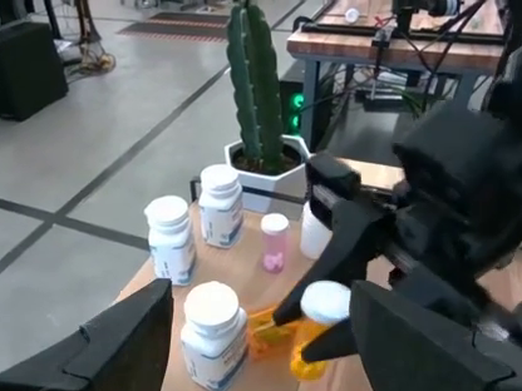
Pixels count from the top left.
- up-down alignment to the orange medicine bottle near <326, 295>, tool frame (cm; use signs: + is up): -5
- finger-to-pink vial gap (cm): 30
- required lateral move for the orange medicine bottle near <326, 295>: right
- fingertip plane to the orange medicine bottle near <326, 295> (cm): 9
